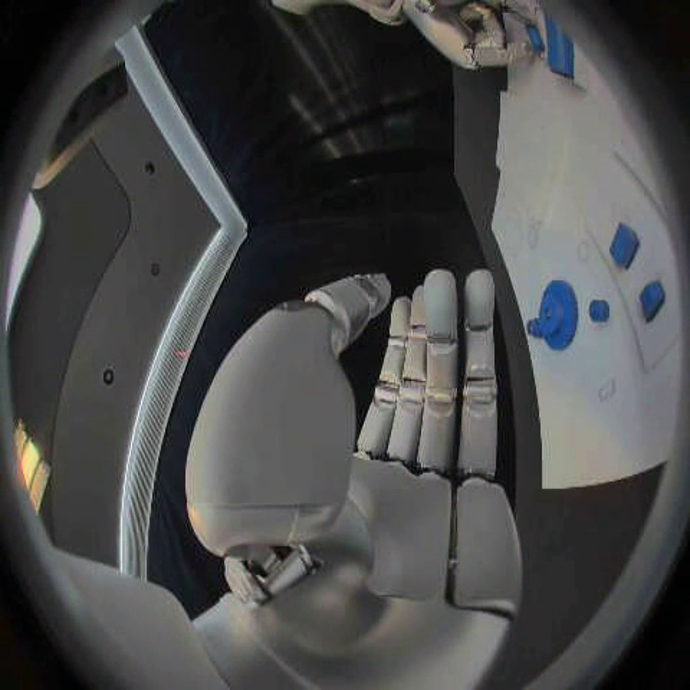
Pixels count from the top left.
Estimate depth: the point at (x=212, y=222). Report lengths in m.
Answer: 1.45 meters
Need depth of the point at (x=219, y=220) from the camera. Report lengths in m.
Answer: 1.49 meters
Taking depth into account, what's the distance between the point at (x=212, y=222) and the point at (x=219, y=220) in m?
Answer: 0.07 meters
